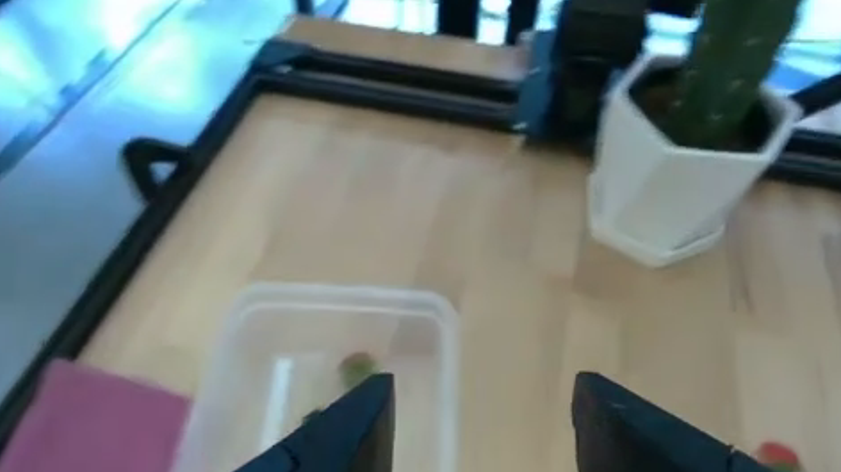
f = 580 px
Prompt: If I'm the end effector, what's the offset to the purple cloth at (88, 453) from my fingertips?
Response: I can touch the purple cloth with my fingertips by moving 24.5 cm left, 18.3 cm down and 24.5 cm forward.

